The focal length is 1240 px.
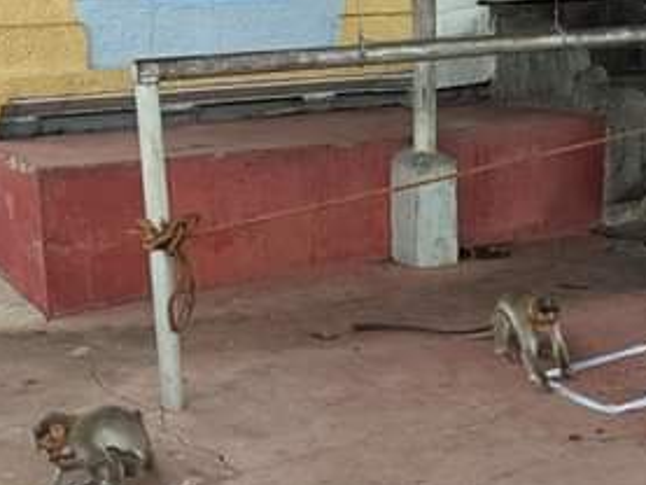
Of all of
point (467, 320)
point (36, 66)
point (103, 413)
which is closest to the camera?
point (103, 413)

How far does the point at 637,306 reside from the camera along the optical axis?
6.13m

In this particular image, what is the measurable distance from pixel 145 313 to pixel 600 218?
3.14 metres

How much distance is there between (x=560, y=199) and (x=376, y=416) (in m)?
3.28

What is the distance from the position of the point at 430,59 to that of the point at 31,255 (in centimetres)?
221

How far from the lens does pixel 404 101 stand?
8.43 meters

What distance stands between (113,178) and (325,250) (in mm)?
1302

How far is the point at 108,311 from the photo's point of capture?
6186 millimetres

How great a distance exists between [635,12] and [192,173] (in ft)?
14.0

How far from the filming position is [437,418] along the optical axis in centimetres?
470

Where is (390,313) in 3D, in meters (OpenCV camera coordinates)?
(0.33, 0.35, 6.07)

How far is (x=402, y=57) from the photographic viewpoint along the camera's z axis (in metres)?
5.26

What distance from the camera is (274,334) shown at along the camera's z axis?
5.78 meters

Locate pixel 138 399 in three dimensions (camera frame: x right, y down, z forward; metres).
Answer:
(-0.73, 0.63, 4.99)

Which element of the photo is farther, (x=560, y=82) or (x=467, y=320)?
(x=560, y=82)

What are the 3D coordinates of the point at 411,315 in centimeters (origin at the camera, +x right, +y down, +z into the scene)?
(43, 36, 603)

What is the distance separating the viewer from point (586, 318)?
234 inches

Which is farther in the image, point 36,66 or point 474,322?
point 36,66

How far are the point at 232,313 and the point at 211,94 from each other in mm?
2062

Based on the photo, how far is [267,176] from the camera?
21.7ft

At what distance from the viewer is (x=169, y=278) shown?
471 cm

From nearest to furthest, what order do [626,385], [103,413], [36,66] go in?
[103,413]
[626,385]
[36,66]

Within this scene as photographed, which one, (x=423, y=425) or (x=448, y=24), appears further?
(x=448, y=24)
